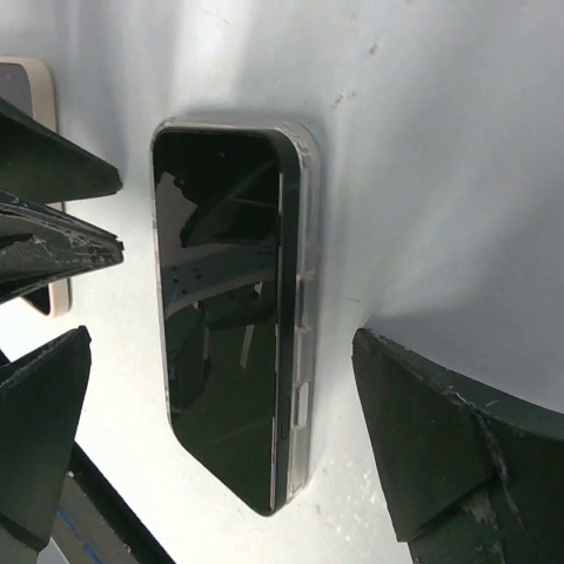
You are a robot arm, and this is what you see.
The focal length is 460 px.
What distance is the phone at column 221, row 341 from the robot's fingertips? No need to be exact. Roughly 0.02 m
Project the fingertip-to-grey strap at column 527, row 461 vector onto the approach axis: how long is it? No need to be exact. This image doesn't seem to have a grey strap in it.
